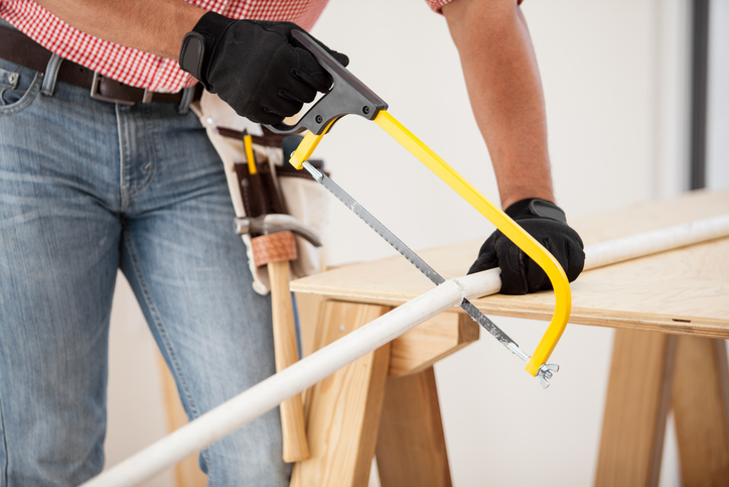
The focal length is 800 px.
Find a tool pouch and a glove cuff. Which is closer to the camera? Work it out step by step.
Tool pouch: pixel (269, 184), depth ≈ 115.1 cm
Glove cuff: pixel (202, 45), depth ≈ 84.8 cm
Comparison: 84.8 < 115.1
Closer to the camera: glove cuff
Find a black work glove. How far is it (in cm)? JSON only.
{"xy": [254, 67], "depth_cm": 84.2}
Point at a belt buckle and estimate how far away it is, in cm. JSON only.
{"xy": [103, 97], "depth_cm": 100.8}
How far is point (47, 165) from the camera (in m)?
0.980
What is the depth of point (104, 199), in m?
1.028
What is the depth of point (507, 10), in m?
1.067
